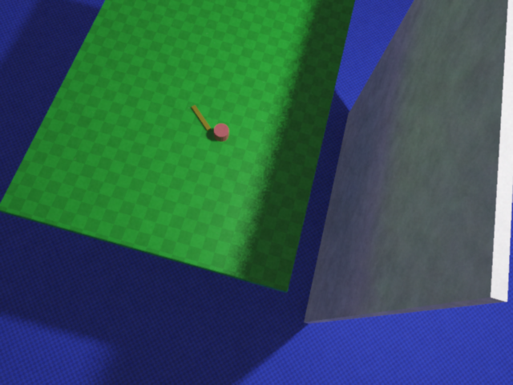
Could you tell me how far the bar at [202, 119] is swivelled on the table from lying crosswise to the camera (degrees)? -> 56 deg
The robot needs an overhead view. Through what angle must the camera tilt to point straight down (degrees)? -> 20 deg
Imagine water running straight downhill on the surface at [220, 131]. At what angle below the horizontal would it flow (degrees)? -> 1 deg
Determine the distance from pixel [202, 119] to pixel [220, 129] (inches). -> 2.7 in
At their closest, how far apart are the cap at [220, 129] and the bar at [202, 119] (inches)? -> 0.5 in
